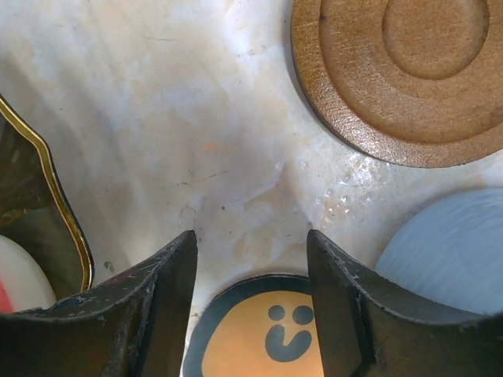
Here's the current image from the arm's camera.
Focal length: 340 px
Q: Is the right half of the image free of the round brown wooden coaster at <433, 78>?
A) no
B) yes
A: A
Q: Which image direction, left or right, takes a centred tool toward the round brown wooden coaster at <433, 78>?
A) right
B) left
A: A
